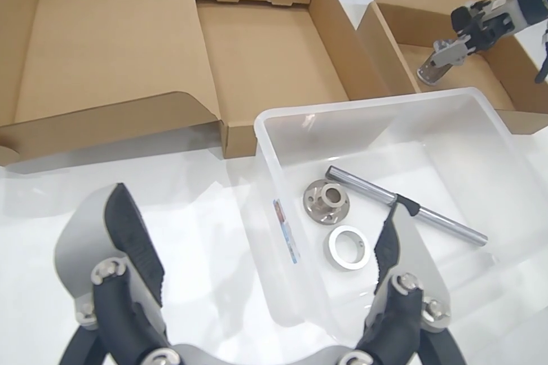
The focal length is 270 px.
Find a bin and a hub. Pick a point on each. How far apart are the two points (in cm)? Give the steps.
Bin: pixel (455, 98), depth: about 31.7 cm
Hub: pixel (326, 200), depth: about 30.4 cm
Offset across the image: about 20.5 cm
Depth offset = 31.7 - 30.4 = 1.3 cm
Total distance = sqrt(offset across the image^2 + depth offset^2) = sqrt(20.5^2 + 1.3^2) = 20.5 cm
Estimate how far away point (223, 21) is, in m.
0.421
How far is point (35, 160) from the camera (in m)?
0.287
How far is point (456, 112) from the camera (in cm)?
34.0
